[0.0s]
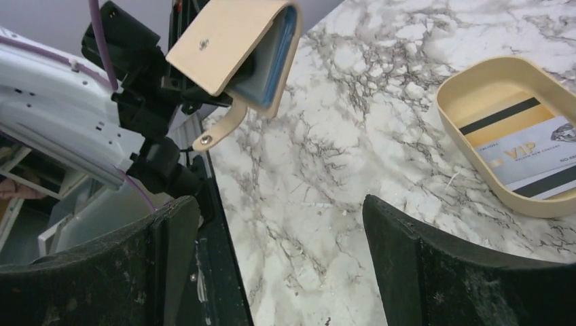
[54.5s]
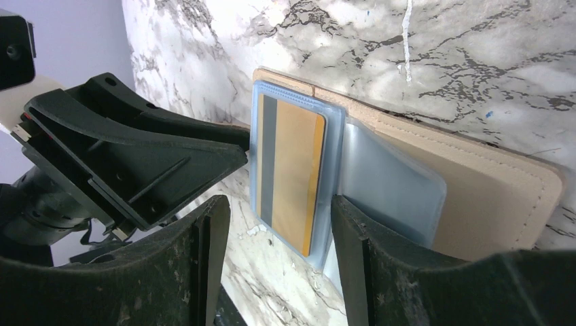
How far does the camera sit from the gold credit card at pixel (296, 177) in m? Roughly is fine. 0.16
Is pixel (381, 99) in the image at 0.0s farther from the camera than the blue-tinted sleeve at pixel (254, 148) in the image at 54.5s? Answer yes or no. yes
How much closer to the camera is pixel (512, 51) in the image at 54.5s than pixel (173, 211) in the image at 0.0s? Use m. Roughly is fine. 0.04
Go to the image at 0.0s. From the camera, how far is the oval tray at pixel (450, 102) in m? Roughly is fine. 0.37
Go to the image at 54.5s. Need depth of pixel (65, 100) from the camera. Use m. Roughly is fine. 0.17
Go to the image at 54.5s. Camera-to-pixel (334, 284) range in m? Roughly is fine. 0.17
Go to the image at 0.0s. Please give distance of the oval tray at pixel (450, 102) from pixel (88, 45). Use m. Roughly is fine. 0.42
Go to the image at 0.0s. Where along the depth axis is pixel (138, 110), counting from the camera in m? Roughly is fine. 0.36
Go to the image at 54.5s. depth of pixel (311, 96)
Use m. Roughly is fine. 0.15
